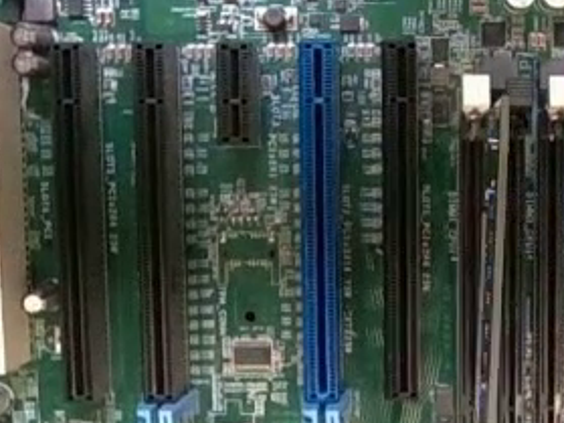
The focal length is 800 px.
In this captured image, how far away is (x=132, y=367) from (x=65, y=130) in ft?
0.21

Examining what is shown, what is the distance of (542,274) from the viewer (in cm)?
19.7

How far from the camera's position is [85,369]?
0.685 feet

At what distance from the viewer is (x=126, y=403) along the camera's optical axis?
21.9 cm

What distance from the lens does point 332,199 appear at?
0.20m

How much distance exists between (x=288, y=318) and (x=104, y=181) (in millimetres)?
59

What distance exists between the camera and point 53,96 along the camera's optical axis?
0.21 metres

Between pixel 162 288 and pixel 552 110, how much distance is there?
4.18 inches

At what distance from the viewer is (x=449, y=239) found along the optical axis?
8.02 inches

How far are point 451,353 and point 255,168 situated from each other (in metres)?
0.07

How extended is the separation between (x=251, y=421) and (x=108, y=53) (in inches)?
4.04

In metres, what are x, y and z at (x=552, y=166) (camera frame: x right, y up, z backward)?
(0.069, 0.011, -0.195)

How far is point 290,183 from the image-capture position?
0.688ft

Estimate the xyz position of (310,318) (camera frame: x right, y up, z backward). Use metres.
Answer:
(0.008, -0.027, -0.203)

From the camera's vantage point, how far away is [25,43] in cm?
20.5

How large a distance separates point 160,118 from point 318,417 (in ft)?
0.28

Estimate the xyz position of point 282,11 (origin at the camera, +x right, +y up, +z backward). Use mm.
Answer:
(1, 50, -205)

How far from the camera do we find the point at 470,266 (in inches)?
7.90
